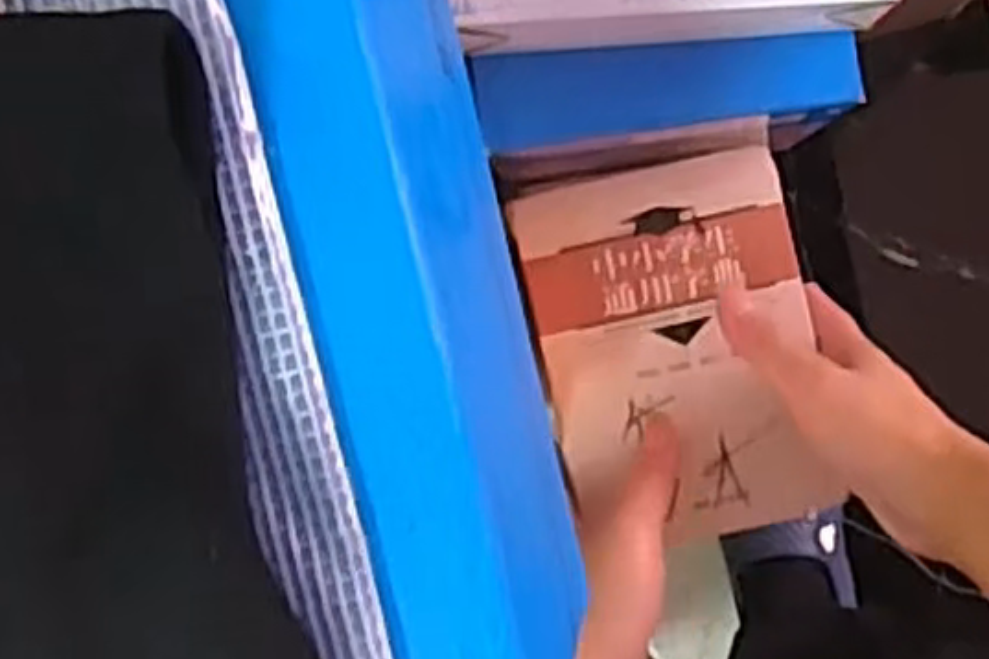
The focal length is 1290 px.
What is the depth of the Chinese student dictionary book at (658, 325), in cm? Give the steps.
Edge pixels: (639, 169), (717, 540)
Physical size ≈ 15.5 cm
Size in the image = √((717 - 639)² + (540 - 169)²) = 379 px
Depth = focal length × physical size / size in the image = 1290 × 15.5 / 379 = 52.8 cm
